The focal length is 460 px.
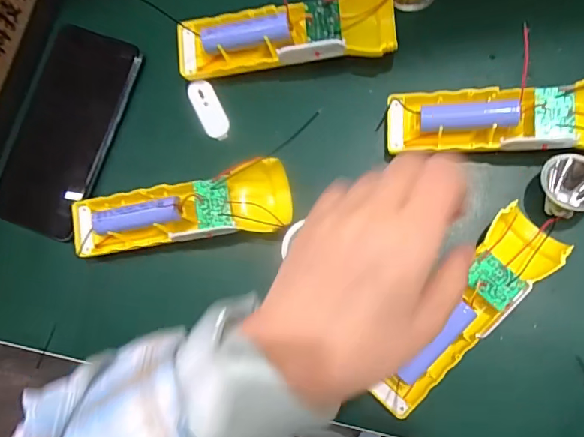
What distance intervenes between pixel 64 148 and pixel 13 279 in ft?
0.453

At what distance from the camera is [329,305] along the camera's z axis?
6.98 inches

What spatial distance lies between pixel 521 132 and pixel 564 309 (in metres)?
0.130

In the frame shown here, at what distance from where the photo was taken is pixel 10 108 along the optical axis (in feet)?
1.313

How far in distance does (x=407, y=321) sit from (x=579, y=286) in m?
0.198

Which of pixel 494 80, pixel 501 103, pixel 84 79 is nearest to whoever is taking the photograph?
pixel 501 103

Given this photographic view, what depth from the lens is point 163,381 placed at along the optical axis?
7.60 inches

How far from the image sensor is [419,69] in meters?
0.356

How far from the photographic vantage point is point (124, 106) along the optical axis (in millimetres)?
389

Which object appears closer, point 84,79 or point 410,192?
point 410,192

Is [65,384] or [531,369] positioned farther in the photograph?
[531,369]

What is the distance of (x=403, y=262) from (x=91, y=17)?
373 millimetres

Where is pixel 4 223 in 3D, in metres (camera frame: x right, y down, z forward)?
(-0.226, 0.007, 0.388)

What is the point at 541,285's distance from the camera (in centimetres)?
31.4

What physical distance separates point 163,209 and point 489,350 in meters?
0.263

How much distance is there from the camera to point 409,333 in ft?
0.595

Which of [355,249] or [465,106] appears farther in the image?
[465,106]

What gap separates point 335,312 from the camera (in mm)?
176

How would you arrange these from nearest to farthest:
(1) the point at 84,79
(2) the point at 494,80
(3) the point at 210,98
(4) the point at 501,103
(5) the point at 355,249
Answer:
(5) the point at 355,249 → (4) the point at 501,103 → (2) the point at 494,80 → (3) the point at 210,98 → (1) the point at 84,79

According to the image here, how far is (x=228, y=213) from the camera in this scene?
335 millimetres

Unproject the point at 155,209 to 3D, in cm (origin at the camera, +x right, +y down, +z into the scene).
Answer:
(-9.4, -0.4, 33.3)

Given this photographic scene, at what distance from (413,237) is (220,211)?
0.183m

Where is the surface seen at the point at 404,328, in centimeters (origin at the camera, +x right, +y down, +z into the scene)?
(4.7, 4.6, 18.0)
